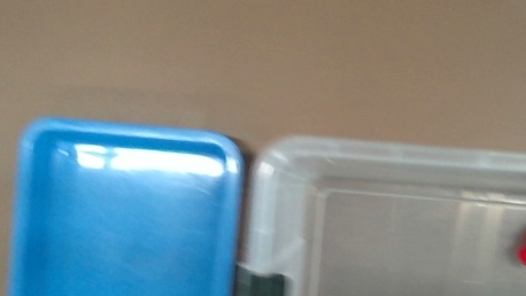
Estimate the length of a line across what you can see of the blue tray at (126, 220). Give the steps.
Physical span: about 26.2 cm
Opposite edges: (11, 262), (231, 283)
Span in pixels = sqrt((231 - 11)^2 + (283 - 262)^2) = 221 px
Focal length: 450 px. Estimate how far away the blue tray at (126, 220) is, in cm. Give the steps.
Depth = focal length * physical span / span in pixels = 450 * 26.2 / 221 = 53.3 cm
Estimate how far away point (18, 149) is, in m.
0.54
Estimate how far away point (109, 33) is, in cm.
51.7
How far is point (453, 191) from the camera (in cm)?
47.3
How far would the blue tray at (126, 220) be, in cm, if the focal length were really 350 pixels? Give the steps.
Depth = focal length * physical span / span in pixels = 350 * 26.2 / 221 = 41.5 cm
